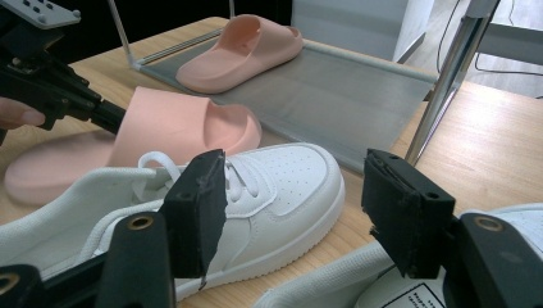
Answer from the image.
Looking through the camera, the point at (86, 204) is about 7.1 inches away.
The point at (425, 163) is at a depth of 12.2 inches.
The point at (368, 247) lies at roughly 5.5 inches from the camera.
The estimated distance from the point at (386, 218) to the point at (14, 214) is 13.3 inches.
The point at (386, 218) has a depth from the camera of 3.5 inches.
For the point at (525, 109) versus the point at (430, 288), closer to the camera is the point at (430, 288).
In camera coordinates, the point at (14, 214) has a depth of 10.5 inches.
